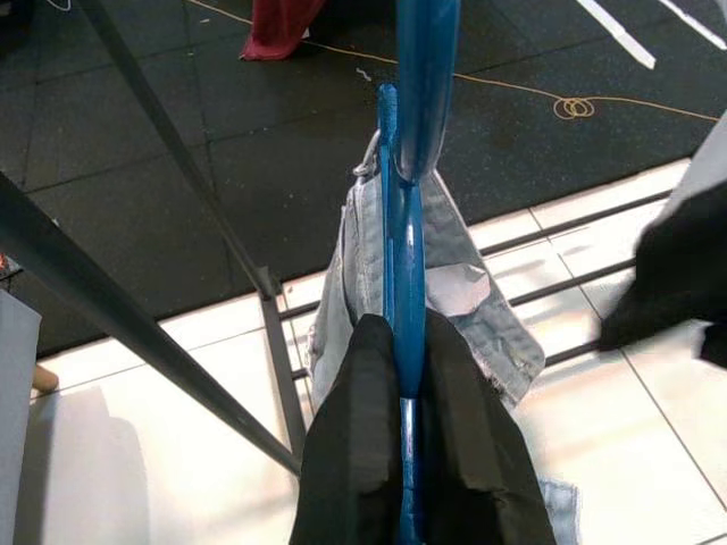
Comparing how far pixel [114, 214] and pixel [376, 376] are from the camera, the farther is pixel [114, 214].
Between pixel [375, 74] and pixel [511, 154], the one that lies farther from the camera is pixel [375, 74].
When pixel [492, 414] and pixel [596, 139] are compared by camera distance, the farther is pixel [596, 139].
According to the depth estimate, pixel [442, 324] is 3.6 inches from the camera.
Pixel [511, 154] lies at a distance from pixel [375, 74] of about 16.9 inches.
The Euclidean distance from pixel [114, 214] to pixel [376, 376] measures 43.5 inches.
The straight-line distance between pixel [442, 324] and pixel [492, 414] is 1.0 inches.
